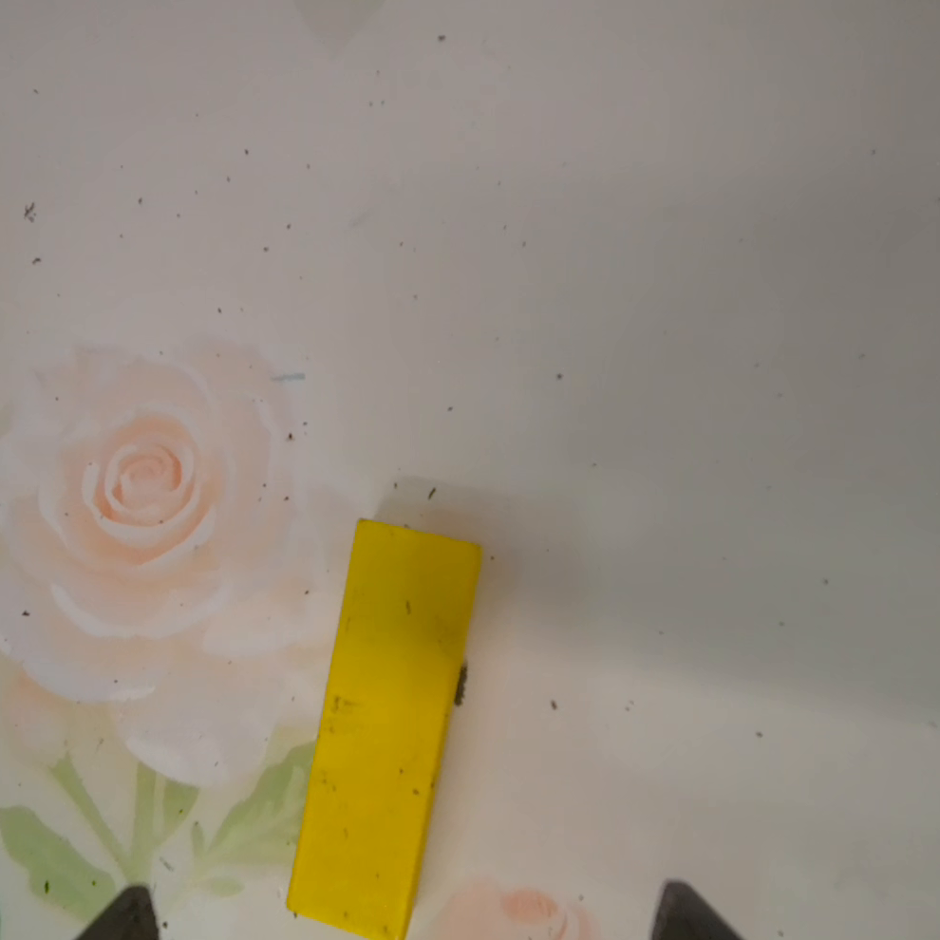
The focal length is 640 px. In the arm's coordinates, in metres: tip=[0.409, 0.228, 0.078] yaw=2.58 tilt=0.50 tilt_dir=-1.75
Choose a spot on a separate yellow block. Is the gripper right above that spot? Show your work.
Separate yellow block: at (388, 726)
Where the gripper would land: (461, 755)
Offset right in the image ≈ -0.017 m
Offset up in the image ≈ 0.008 m
Image right, in the arm's axes = (cos(yaw), sin(yaw)) = (cos(2.58), sin(2.58)) = (-0.846, 0.533)
Image up, in the arm's axes = (-sin(yaw), cos(yaw)) = (-0.533, -0.846)
Move = offset right × image right + offset up × image up = -0.017 × (-0.846, 0.533) + 0.008 × (-0.533, -0.846) = (0.010, -0.016) m
Goal = tip + move = (0.409, 0.228) + (0.010, -0.016) = (0.419, 0.212) m
Distance to move = √(0.010² + (-0.016)²) = 0.019 m
Lined up (within 0.02 m)? 0.019 < 0.02, so yes
